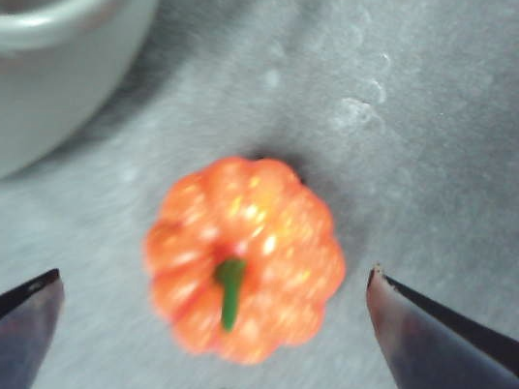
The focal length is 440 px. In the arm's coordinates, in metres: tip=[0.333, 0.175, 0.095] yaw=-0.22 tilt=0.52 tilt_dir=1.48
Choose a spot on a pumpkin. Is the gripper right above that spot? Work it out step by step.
Pumpkin: pixel (245, 257)
Spot straight below the gripper: (221, 277)
Gap right in the image ~ 0.009 m
Gap up in the image ~ 0.008 m
Image right, in the arm's axes = (cos(yaw), sin(yaw)) = (cos(-0.22), sin(-0.22)) = (0.976, -0.218)
Image up, in the arm's axes = (-sin(yaw), cos(yaw)) = (0.218, 0.976)
Move = gap right * image right + gap up * image up = 0.009 * (0.976, -0.218) + 0.008 * (0.218, 0.976) = (0.011, 0.006) m
New position = tip + move = (0.333, 0.175) + (0.011, 0.006) = (0.344, 0.181) m
Length of the move = sqrt(0.011**2 + 0.006**2) = 0.013 m
Lined up (within 0.02 m)? 0.013 < 0.02, so yes
